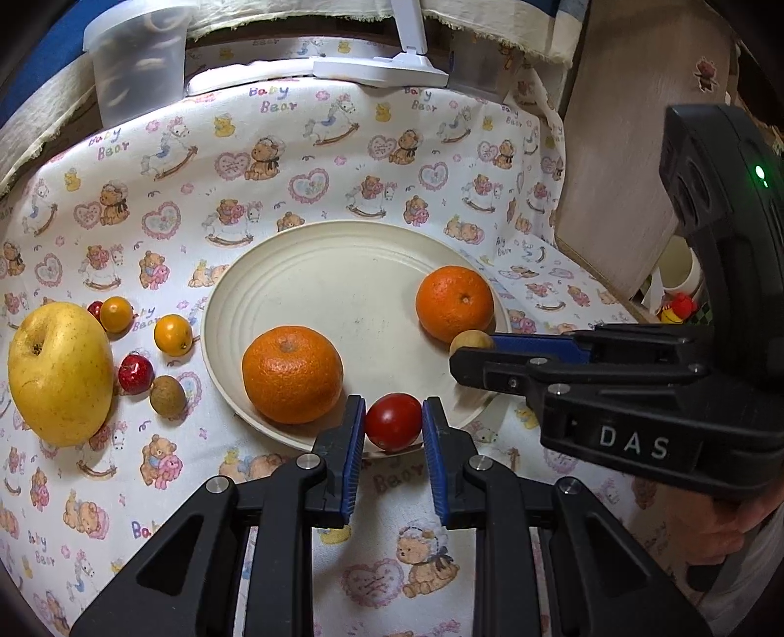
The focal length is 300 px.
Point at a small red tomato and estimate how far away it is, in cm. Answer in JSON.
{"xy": [393, 421], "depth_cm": 11.5}
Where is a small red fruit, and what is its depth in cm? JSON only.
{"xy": [134, 373], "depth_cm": 13.4}
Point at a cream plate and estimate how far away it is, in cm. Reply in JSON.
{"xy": [352, 244], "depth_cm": 24.6}
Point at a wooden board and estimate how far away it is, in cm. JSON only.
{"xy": [622, 171], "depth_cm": 24.7}
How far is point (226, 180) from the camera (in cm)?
19.3
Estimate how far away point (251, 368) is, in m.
0.126
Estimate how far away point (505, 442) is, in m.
0.159
